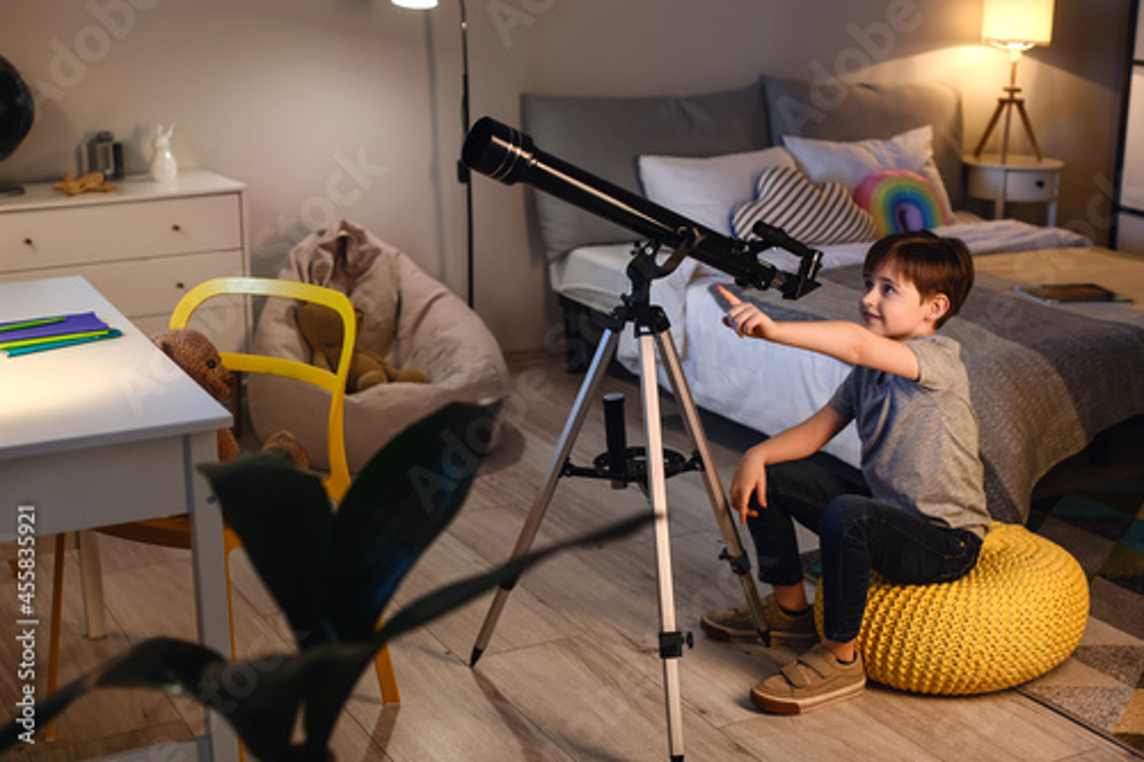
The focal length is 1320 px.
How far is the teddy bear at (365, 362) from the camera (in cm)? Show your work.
Edge pixels: (296, 305), (428, 381)
Actual size ~ 44.5 cm
Apparent size = sqrt((428 - 296)**2 + (381 - 305)**2) = 152 px
Depth = focal length * actual size / apparent size = 1320 * 44.5 / 152 = 386.4 cm
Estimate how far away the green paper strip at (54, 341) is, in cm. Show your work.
Edge pixels: (0, 351), (123, 333)
Actual size ~ 21.0 cm
Apparent size = sqrt((123 - 0)**2 + (351 - 333)**2) = 124 px
Depth = focal length * actual size / apparent size = 1320 * 21.0 / 124 = 223.5 cm
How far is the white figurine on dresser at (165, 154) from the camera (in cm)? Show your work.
Edge pixels: (164, 126), (164, 183)
Actual size ~ 16.5 cm
Apparent size = 183 - 126 = 57 px
Depth = focal length * actual size / apparent size = 1320 * 16.5 / 57 = 382.1 cm
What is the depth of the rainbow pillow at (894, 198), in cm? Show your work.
Edge pixels: (855, 201), (940, 201)
Actual size ~ 29.6 cm
Apparent size = 940 - 855 = 85 px
Depth = focal length * actual size / apparent size = 1320 * 29.6 / 85 = 459.7 cm
